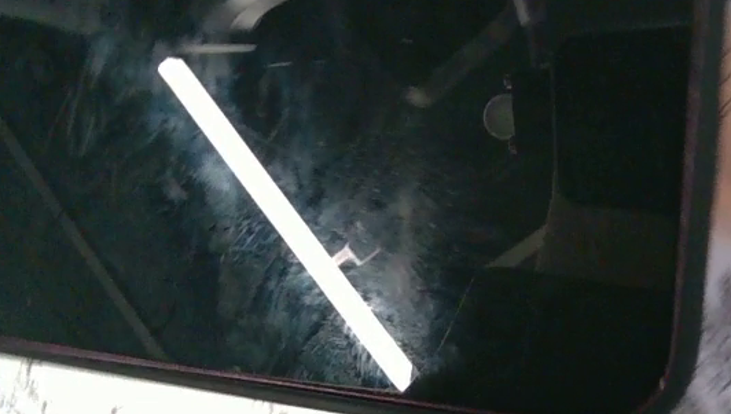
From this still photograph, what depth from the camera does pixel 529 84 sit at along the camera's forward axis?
0.262 feet

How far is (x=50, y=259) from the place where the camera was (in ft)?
0.388

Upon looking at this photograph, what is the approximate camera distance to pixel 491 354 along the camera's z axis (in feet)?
0.290

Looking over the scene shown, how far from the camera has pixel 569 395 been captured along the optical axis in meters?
0.084

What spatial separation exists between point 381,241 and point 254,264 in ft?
0.077

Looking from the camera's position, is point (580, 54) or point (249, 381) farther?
point (249, 381)

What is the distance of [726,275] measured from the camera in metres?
0.075

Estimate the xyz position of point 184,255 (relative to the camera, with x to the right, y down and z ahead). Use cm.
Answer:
(-3.2, 0.9, 10.6)

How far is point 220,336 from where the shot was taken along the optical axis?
106 mm

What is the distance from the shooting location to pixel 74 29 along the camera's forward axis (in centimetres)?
10.9

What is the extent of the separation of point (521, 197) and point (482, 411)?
0.035m

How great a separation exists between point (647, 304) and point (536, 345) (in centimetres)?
1.7

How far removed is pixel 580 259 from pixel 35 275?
0.104 m

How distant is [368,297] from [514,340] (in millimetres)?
24

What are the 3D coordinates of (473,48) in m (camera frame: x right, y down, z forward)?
(0.015, -0.022, 0.082)

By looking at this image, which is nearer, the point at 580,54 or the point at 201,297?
the point at 580,54

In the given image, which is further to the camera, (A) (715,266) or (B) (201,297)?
(B) (201,297)

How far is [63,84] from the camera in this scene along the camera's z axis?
0.365ft

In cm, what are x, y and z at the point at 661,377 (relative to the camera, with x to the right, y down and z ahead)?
(4.2, 2.4, 7.9)

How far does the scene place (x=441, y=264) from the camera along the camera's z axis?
0.293 feet

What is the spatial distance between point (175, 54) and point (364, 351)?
58 millimetres
